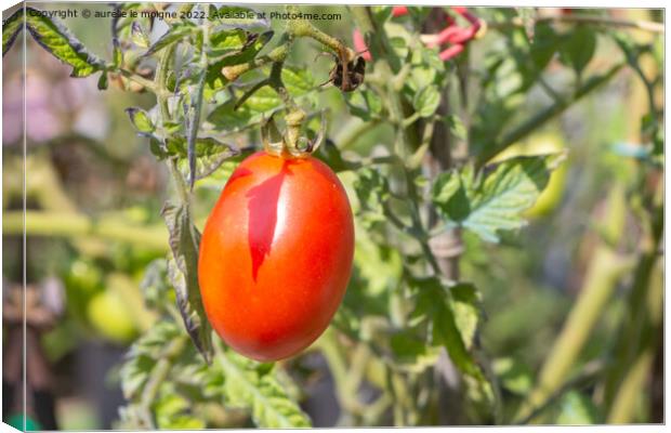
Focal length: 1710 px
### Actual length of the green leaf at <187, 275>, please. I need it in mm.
52

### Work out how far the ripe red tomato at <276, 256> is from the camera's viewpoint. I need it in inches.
21

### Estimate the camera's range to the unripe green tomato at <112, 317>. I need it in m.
0.96

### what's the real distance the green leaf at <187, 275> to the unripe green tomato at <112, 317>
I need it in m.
0.41

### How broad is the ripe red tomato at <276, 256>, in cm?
5

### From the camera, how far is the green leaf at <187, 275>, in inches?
22

